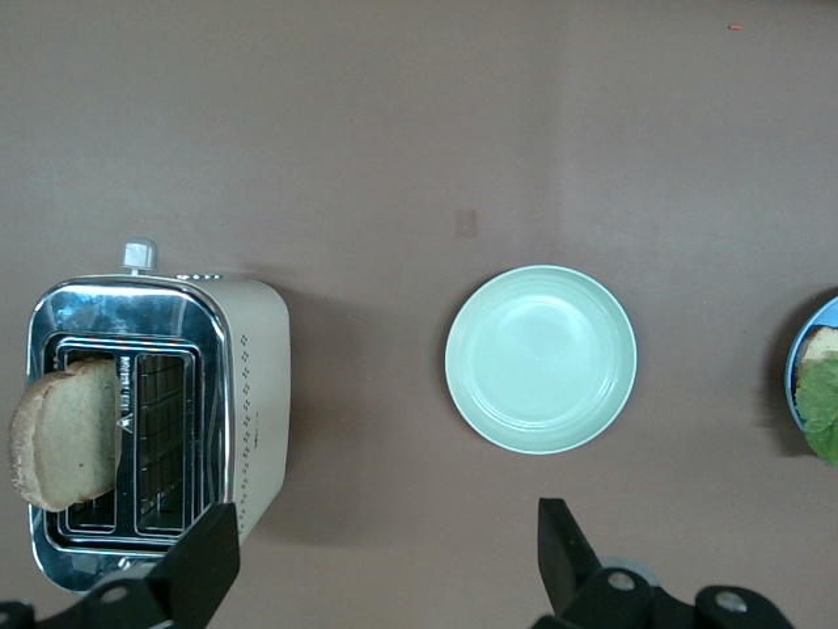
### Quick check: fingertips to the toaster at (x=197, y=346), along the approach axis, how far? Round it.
0.21 meters more.

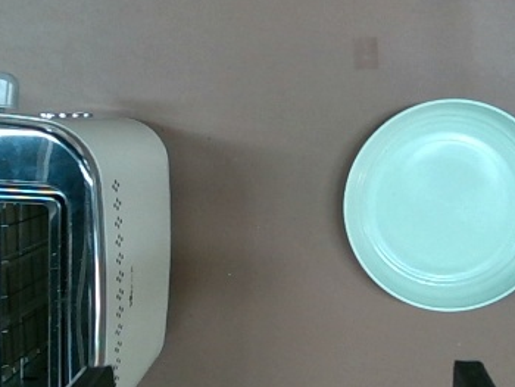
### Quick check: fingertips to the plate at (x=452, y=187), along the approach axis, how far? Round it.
0.38 meters more.

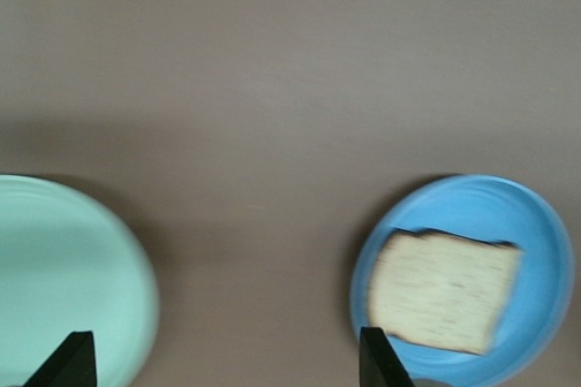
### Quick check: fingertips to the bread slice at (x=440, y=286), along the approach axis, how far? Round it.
0.22 meters more.

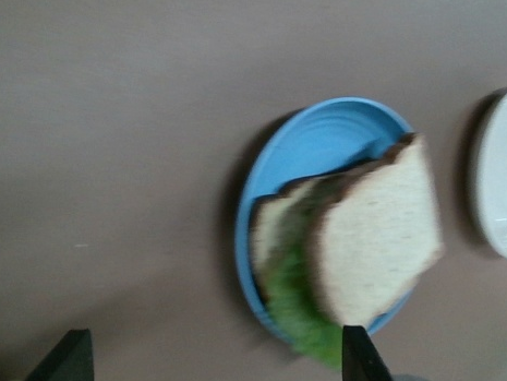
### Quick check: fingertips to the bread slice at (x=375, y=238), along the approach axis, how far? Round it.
0.16 meters more.

